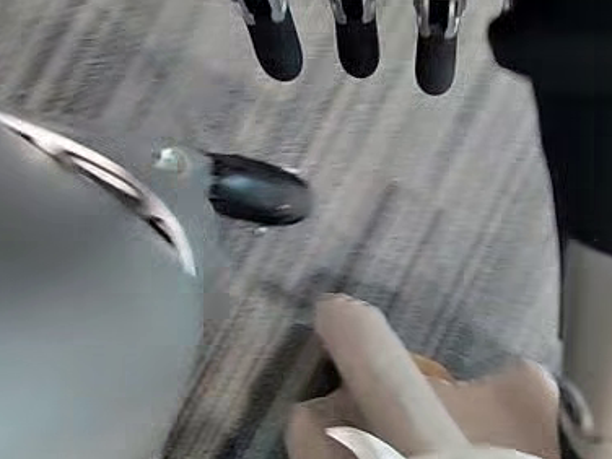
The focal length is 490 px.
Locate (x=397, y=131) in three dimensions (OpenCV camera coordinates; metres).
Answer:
(0.116, -0.125, 0.611)

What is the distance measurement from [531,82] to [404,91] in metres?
0.58

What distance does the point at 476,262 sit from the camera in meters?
0.62

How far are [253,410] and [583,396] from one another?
1.846ft

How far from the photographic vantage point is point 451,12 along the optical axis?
165 millimetres

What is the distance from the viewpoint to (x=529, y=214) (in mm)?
625

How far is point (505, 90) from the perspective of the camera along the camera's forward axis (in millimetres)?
616

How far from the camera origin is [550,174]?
0.07 metres

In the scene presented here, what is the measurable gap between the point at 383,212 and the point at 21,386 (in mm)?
489

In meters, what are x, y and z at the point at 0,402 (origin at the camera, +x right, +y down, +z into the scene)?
(-0.081, 0.047, 0.151)

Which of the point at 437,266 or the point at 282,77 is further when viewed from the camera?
the point at 437,266

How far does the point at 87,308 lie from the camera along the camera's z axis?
0.19 metres

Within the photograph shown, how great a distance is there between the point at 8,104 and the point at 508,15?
624mm

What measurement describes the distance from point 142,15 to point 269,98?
0.516 feet

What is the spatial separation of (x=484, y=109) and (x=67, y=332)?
0.57 metres

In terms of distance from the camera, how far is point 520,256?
2.053 feet

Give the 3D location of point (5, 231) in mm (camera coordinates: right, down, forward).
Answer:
(-94, 1, 179)

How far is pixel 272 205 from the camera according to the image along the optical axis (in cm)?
56.5

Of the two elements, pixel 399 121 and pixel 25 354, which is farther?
pixel 399 121

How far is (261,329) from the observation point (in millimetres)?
604
